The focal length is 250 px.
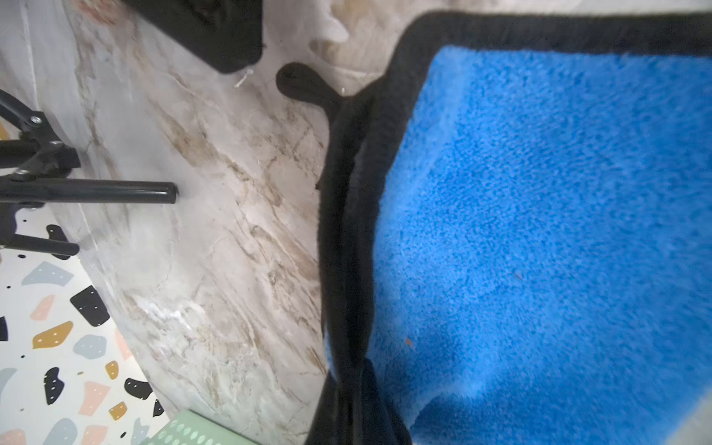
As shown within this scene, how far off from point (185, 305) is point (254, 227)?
0.141 meters

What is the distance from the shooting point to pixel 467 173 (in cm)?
8.5

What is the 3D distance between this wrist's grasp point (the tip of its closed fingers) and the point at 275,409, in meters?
0.199

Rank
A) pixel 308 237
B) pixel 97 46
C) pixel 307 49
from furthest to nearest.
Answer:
pixel 97 46
pixel 308 237
pixel 307 49

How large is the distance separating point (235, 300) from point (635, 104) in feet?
0.795

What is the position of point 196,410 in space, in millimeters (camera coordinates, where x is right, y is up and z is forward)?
(-204, -221, 325)

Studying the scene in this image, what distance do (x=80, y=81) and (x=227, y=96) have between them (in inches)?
6.16

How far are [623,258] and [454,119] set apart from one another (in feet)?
0.217

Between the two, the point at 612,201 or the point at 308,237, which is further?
the point at 308,237

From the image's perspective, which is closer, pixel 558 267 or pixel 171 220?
pixel 558 267

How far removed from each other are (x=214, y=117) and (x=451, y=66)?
142 mm

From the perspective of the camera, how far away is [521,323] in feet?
0.305

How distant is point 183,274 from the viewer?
0.752 ft

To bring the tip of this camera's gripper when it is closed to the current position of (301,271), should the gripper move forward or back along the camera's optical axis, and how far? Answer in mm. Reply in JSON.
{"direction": "forward", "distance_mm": 73}

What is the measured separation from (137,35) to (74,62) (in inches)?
3.38

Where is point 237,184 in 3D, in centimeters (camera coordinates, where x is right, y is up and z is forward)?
(-7.6, 2.8, 16.6)

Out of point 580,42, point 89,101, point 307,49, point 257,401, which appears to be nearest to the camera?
point 580,42

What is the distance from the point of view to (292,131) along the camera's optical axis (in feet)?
0.451

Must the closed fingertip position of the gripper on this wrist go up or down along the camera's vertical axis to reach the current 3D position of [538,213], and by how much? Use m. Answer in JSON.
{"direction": "up", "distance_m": 0.055}

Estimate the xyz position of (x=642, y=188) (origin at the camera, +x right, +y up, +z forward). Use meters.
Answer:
(0.084, 0.011, 0.072)

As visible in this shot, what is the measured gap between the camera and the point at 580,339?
0.283ft

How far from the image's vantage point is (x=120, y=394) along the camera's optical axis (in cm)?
38.2

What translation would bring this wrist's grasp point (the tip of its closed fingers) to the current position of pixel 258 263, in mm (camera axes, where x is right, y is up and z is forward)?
(-69, 27, 88)

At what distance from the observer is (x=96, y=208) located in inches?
10.10

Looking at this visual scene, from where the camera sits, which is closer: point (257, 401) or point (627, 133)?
point (627, 133)

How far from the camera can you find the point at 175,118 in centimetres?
17.0

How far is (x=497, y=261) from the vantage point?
9.1 centimetres
